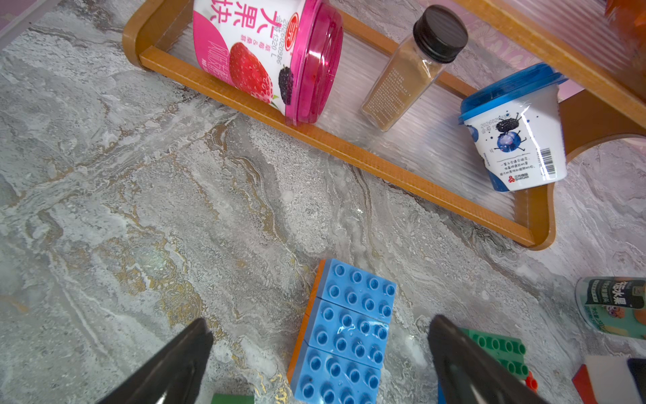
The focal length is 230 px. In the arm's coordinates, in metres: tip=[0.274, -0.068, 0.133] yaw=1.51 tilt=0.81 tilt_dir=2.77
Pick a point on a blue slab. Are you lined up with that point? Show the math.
Blue slab: at (346, 332)
Where the gripper would land if it went straight down: (280, 297)
Error right in the image ≈ 0.047 m
Error up in the image ≈ -0.022 m
Image right, in the arm's axes = (cos(yaw), sin(yaw)) = (cos(1.51), sin(1.51)) = (0.061, 0.998)
Image up, in the arm's axes = (-sin(yaw), cos(yaw)) = (-0.998, 0.061)
Move = error right × image right + error up × image up = 0.047 × (0.061, 0.998) + (-0.022) × (-0.998, 0.061) = (0.025, 0.046) m
New position = tip + move = (0.274, -0.068) + (0.025, 0.046) = (0.299, -0.022) m
Distance to move = √(0.025² + 0.046²) = 0.052 m
Lined up (within 0.02 m)? 0.052 ≥ 0.02, so no
